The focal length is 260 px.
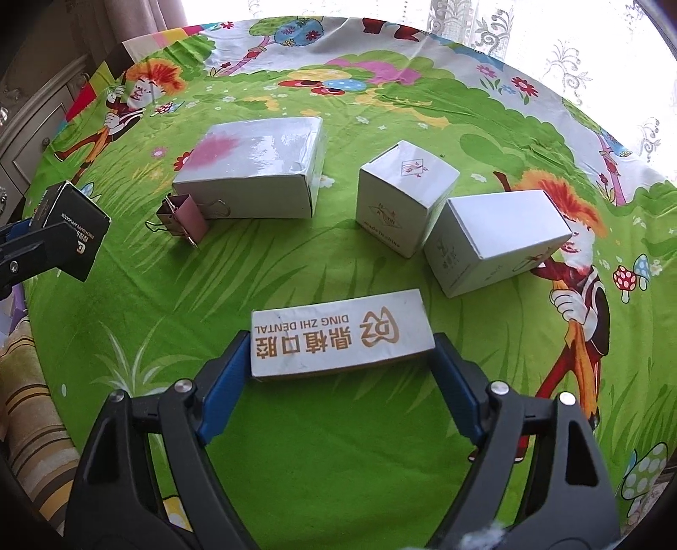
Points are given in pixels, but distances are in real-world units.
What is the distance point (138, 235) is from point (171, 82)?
1.124 feet

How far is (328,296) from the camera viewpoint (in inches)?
5.17

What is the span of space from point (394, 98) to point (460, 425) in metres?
0.294

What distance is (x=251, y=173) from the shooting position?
12.8cm

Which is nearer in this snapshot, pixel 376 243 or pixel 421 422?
pixel 421 422

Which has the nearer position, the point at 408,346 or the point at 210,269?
the point at 408,346

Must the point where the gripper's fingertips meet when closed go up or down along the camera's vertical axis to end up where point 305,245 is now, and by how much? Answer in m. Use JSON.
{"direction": "up", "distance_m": 0.046}

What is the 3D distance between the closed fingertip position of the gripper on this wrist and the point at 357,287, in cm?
2.5

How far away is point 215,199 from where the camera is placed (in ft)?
0.457

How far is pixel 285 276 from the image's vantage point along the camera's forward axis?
5.36 inches

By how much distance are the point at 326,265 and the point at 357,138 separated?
122 mm

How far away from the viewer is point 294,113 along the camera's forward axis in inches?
8.84

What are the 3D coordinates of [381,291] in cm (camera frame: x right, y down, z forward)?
(2.0, 1.5, 13.3)

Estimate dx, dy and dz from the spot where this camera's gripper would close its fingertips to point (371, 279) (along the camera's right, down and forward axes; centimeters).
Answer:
(1.4, -2.8, 0.7)

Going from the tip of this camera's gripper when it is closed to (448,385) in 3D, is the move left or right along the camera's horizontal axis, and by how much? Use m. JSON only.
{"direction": "right", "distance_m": 0.040}

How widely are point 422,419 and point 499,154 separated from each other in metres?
0.230

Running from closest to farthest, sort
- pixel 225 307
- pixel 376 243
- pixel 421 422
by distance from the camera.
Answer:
pixel 421 422
pixel 225 307
pixel 376 243

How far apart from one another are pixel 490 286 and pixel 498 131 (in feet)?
0.634

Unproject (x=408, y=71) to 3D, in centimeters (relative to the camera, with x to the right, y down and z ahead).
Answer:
(8.7, -25.5, 27.0)

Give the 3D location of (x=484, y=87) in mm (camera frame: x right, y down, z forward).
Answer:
(187, -232, 248)

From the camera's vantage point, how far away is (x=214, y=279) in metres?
0.135

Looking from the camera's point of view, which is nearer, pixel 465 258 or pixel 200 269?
pixel 465 258

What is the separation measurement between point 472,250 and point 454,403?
6.3 cm

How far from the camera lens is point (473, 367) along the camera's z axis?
8.4 cm

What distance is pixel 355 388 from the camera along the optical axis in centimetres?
11.0

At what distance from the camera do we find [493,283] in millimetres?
136

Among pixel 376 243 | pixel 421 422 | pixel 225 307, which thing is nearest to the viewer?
pixel 421 422
